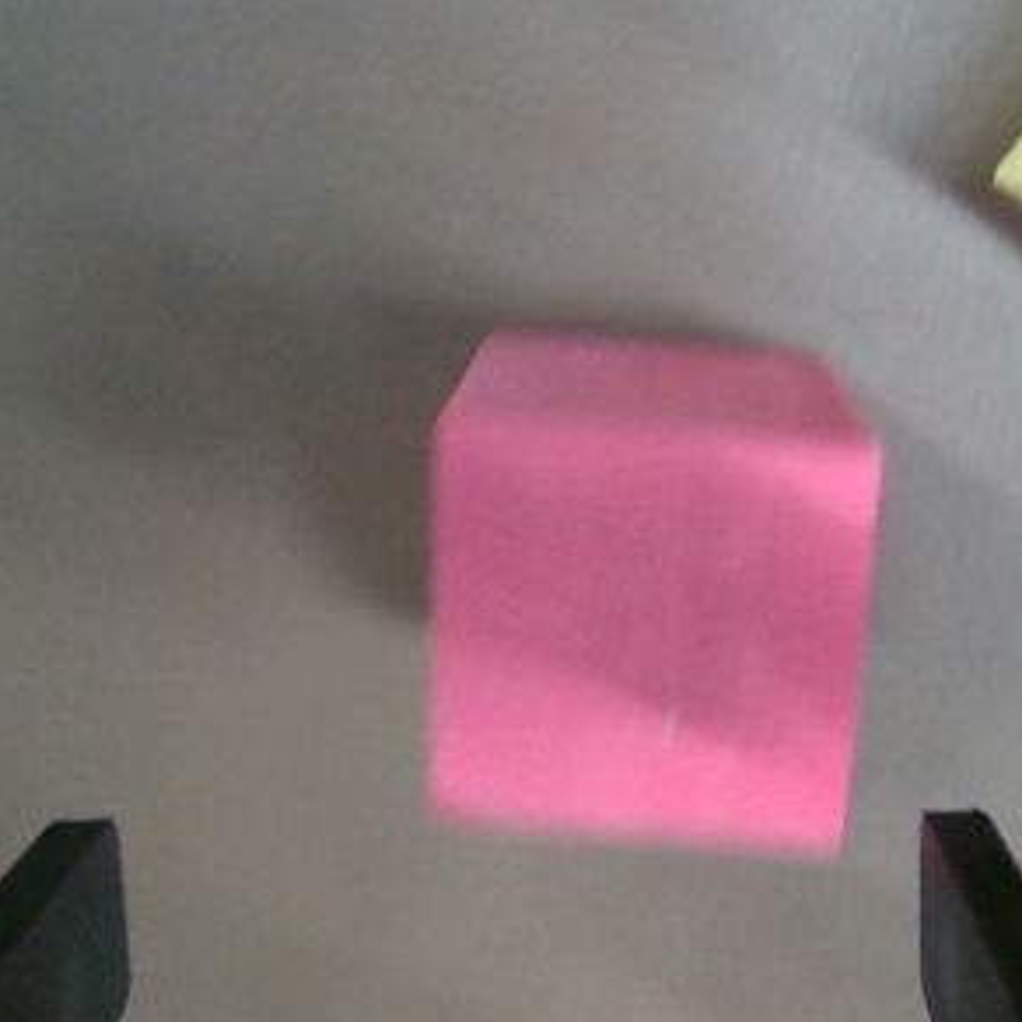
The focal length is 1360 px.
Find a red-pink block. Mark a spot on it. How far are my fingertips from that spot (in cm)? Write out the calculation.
Where the fingertips would meet: at (523, 831), depth ≈ 16.4 cm
Red-pink block: at (656, 509), depth ≈ 18.4 cm
Ahead = object depth − fingertip depth = 18.4 − 16.4 = 2.0 cm
Right of the fingertips ≈ 1.7 cm
Down from the fingertips ≈ -3.7 cm
Total distance = √(ahead² + right² + down²) = √(2.0² + 1.7² + (-3.7)²) = 4.5 cm
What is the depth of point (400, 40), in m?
0.228
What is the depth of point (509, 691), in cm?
19.0
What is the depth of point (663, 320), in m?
0.237
